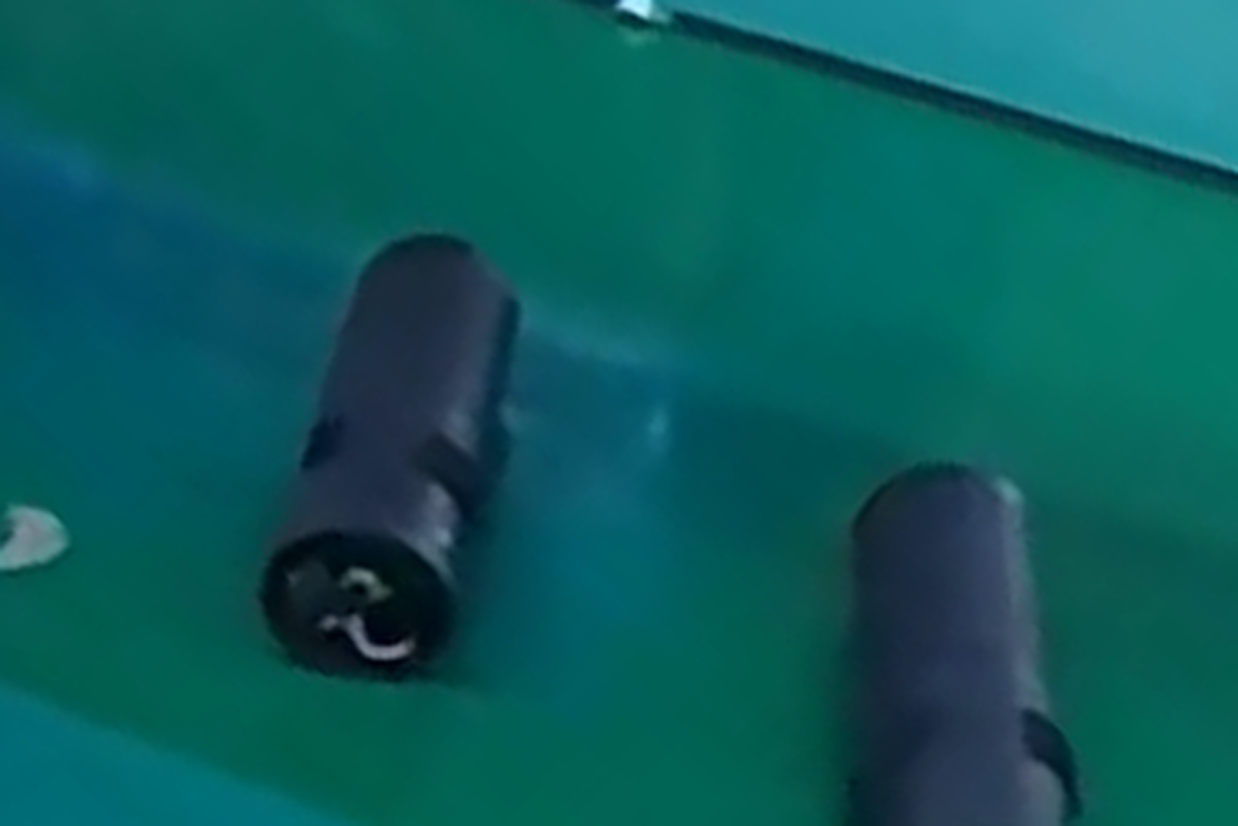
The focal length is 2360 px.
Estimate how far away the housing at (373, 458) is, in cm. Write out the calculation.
Edges: (471, 244), (336, 674)
Actual size ≈ 13.7 cm
Apparent size = √((471 − 336)² + (674 − 244)²) = 451 px
Distance from the camera = focal length × actual size ÷ apparent size = 2360 × 13.7 ÷ 451 = 71.7 cm
